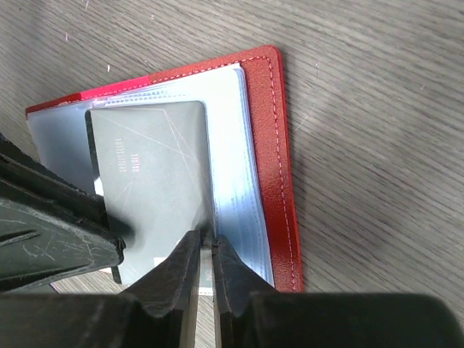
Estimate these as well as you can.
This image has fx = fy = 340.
> What is the distance between the camera and the red cover at (259, 62)? (in cm)
Approx. 12.1 cm.
> What is the distance between the camera and the greyish credit card at (147, 148)? (in cm)
Approx. 14.9 cm.
> Give me the side offset to the red cover at (259, 62), measured from the fingertips. (in cm)
Right: 2.0 cm.
> Could you tell me how far to the left or right the greyish credit card at (147, 148) is from the fingers? (in cm)
Left: 2.5 cm.
